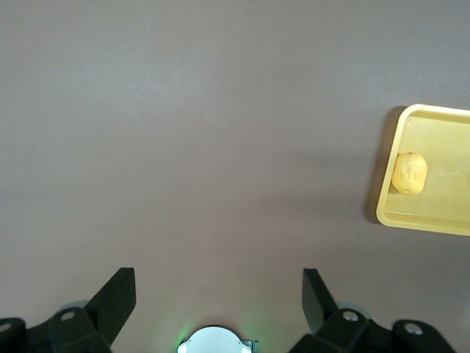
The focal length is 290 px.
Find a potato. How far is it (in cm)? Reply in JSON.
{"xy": [409, 173], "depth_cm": 58.0}
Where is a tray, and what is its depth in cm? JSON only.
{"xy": [440, 213], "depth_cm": 63.0}
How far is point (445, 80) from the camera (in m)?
0.568
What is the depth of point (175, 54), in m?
0.568
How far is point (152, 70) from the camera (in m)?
0.575
